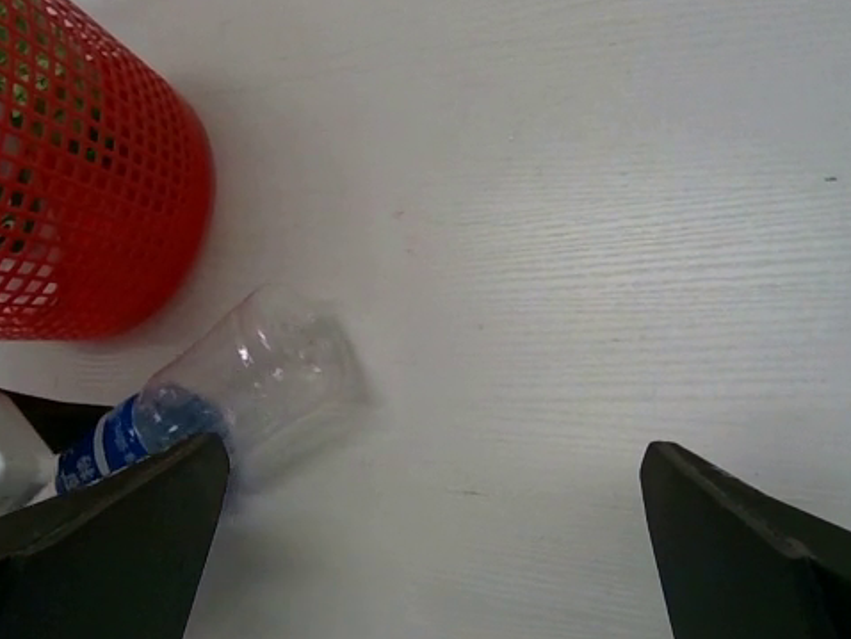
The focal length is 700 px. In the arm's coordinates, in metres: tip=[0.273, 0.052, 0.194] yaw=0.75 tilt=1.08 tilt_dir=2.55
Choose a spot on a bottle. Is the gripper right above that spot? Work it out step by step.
Bottle: at (266, 372)
Where the gripper would land: (608, 469)
Gap right in the picture ≈ -0.157 m
Gap up in the picture ≈ 0.047 m
Picture right, in the arm's axes = (cos(yaw), sin(yaw)) = (cos(0.75), sin(0.75)) = (0.732, 0.682)
Picture up, in the arm's axes = (-sin(yaw), cos(yaw)) = (-0.682, 0.732)
Move = gap right × picture right + gap up × picture up = -0.157 × (0.732, 0.682) + 0.047 × (-0.682, 0.732) = (-0.147, -0.073) m
Target = tip + move = (0.273, 0.052) + (-0.147, -0.073) = (0.126, -0.021) m
Distance to move = √((-0.147)² + (-0.073)²) = 0.164 m
Lined up (within 0.02 m)? 0.164 ≥ 0.02, so no
